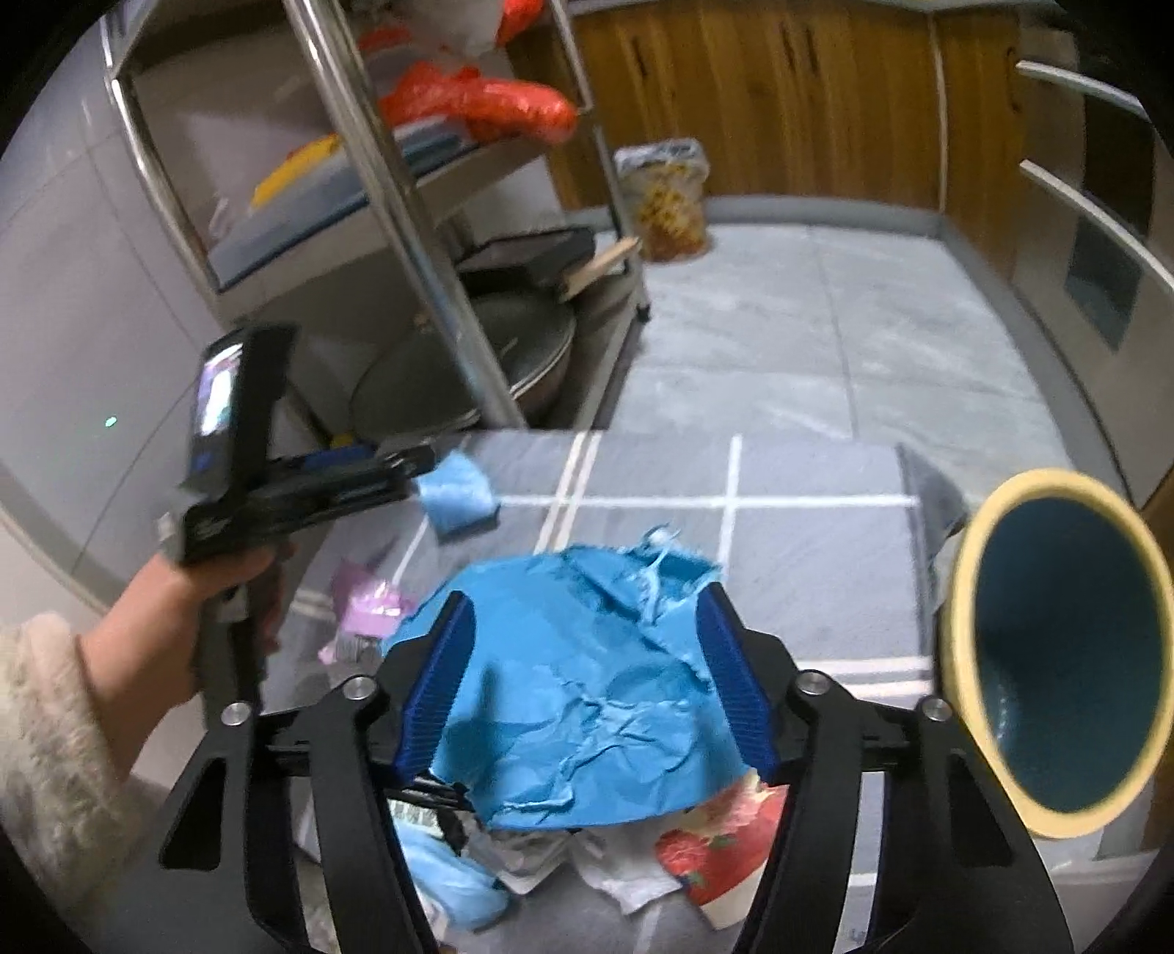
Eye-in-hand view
- If this photo were rotated 360 degrees, which side would the pink wrapper be on, left or right?
- Left
- In which direction, right or left, would the pink wrapper travel across the frame if it were taken away from the middle?
- Left
